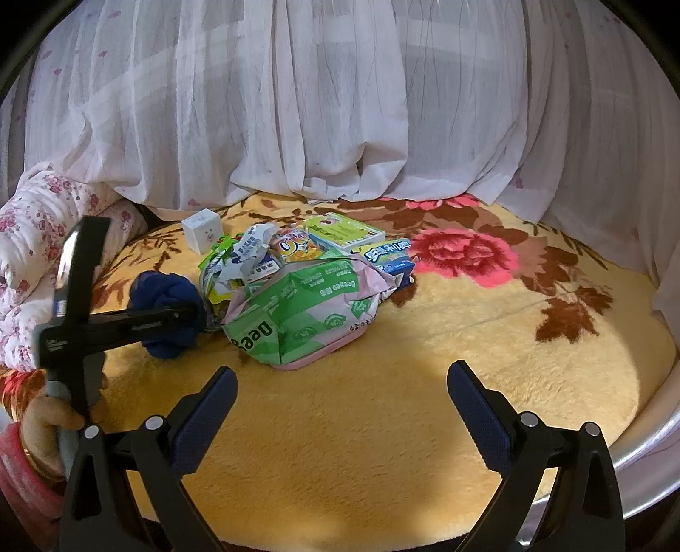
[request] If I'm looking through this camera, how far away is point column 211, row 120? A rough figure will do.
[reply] 17 in
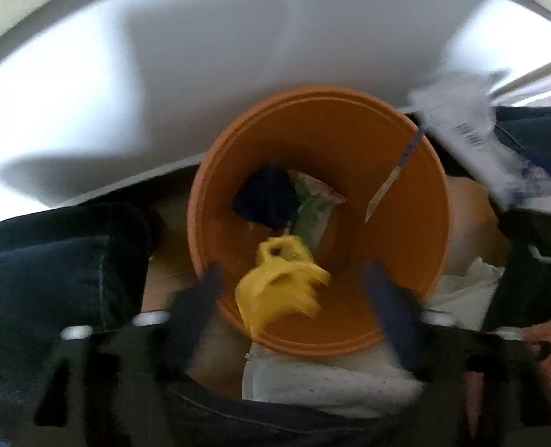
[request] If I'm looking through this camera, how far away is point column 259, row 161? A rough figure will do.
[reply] 14 in
